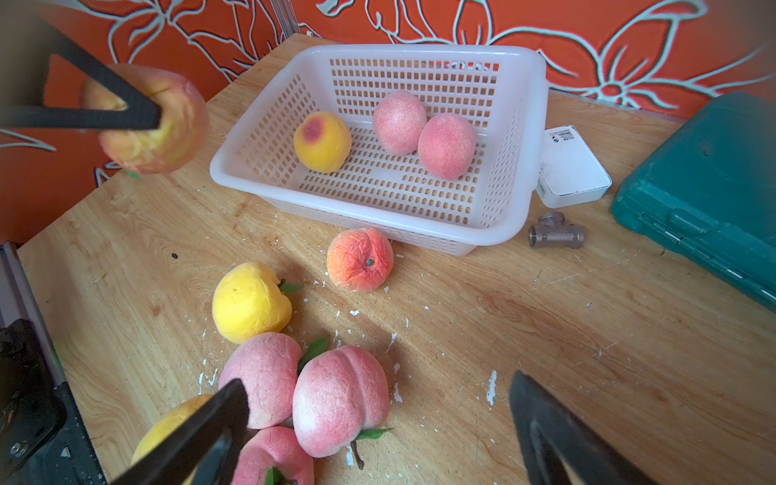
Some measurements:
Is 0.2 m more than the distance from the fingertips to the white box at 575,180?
no

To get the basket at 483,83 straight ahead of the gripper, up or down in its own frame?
To aim directly at the basket at 483,83, the end effector must shift, in its own frame, up.

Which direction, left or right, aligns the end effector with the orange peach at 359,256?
Easy: left.

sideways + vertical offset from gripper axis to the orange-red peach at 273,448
Shift 8.3 cm to the left and 14.3 cm down.

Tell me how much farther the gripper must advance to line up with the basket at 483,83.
I'd say 34.6 cm.

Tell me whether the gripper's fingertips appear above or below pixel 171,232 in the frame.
The gripper's fingertips appear below pixel 171,232 in the frame.

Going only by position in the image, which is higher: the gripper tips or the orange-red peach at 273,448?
The gripper tips are higher in the image.

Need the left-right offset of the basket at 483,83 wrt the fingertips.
Looks like 13.5 cm to the right.

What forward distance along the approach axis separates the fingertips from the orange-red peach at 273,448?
5.6 cm from the fingertips.

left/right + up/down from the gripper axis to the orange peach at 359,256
To line the gripper up with the orange peach at 359,256 in its own frame, it should move 2.2 cm to the left and 5.1 cm down.

